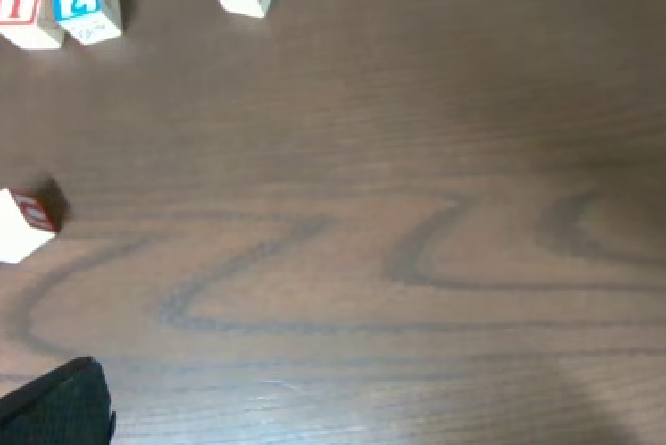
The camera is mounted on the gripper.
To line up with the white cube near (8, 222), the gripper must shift left.
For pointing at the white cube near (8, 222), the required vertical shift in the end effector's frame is down.
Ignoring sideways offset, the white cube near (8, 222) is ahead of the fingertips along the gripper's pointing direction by 225 mm.
